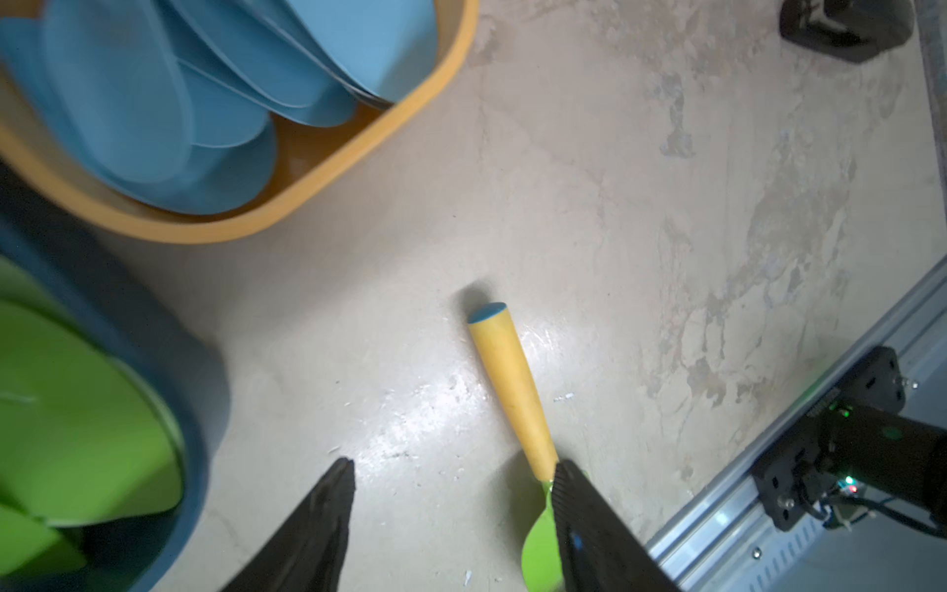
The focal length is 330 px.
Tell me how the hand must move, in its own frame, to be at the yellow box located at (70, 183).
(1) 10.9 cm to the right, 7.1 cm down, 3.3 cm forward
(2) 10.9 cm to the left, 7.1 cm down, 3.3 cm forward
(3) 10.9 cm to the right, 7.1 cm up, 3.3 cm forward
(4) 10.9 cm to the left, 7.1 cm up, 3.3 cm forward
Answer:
4
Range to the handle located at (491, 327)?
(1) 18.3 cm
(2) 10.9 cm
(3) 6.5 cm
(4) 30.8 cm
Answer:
1
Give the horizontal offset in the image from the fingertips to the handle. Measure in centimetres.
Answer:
1.7 cm to the right
